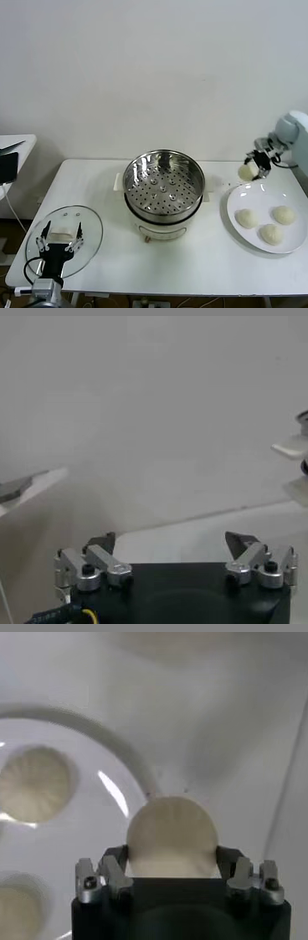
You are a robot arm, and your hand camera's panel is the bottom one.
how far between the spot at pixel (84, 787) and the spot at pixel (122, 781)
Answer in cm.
5.0 cm.
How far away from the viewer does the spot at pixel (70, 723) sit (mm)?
364 mm.
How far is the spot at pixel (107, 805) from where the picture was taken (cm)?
36.5 cm.
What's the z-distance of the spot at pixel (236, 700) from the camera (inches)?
16.6 in.
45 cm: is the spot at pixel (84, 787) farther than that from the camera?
Nope.
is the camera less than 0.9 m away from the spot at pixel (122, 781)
Yep.
